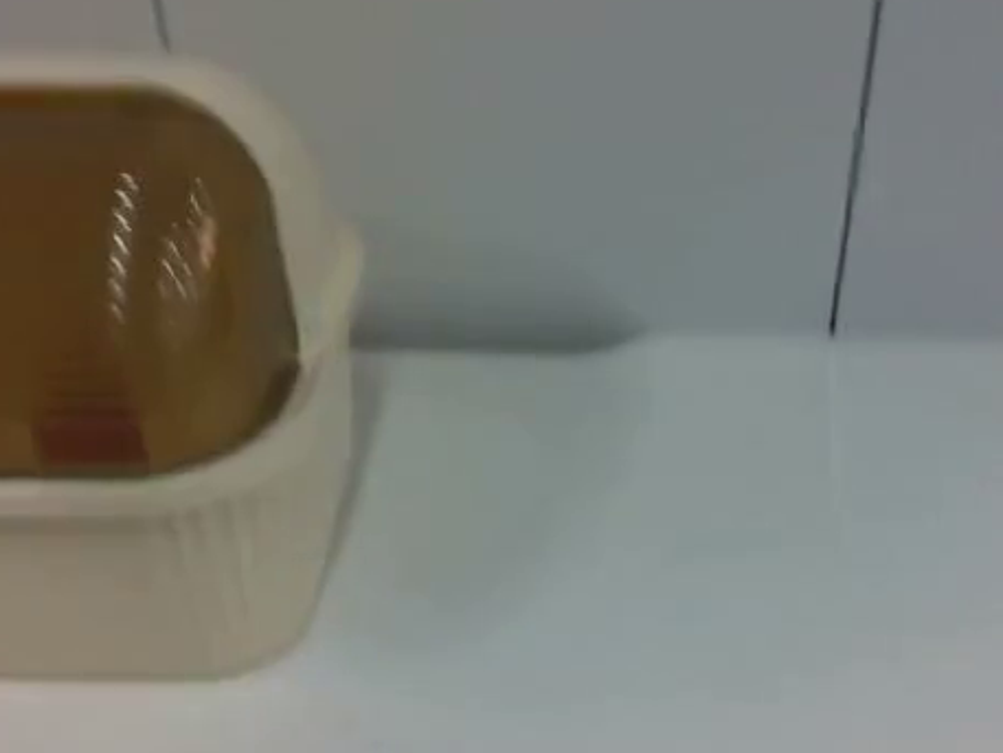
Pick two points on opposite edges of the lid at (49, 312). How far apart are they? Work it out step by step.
Actual span ≈ 16.1 cm
Edges: (49, 86), (49, 475)
Apparent span = 475 − 86 = 389 px
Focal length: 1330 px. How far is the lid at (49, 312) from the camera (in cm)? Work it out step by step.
Depth = focal length × actual span ÷ apparent span = 1330 × 16.1 ÷ 389 = 55.0 cm
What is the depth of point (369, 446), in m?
0.773
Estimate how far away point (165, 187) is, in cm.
54.8
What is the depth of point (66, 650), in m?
0.614
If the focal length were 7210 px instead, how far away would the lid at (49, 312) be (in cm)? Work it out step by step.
Depth = focal length × actual span ÷ apparent span = 7210 × 16.1 ÷ 389 = 298.4 cm
